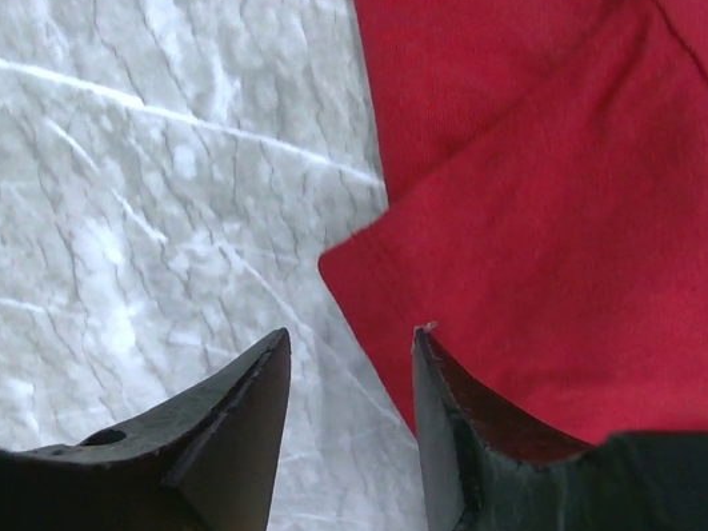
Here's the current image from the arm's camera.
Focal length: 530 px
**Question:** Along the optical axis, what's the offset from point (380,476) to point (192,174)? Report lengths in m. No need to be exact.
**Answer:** -0.05 m

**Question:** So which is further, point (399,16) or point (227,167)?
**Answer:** point (227,167)

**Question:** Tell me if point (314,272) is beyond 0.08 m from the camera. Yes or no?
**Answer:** yes

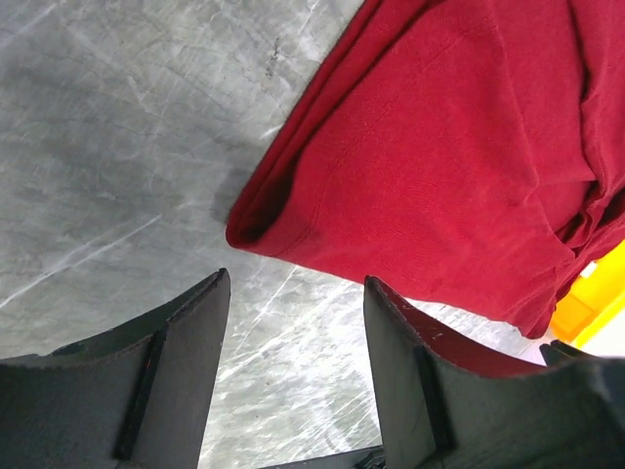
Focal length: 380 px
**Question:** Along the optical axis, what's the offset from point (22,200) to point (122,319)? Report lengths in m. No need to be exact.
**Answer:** 0.05 m

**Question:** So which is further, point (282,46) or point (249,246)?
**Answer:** point (249,246)

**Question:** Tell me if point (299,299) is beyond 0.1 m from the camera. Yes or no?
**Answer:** yes

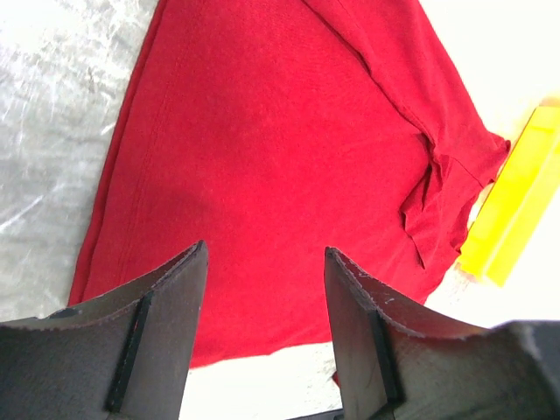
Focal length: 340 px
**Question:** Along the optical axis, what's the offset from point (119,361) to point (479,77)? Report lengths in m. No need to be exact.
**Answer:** 0.40 m

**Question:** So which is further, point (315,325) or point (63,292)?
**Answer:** point (315,325)

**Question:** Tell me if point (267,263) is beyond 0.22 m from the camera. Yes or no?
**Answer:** yes

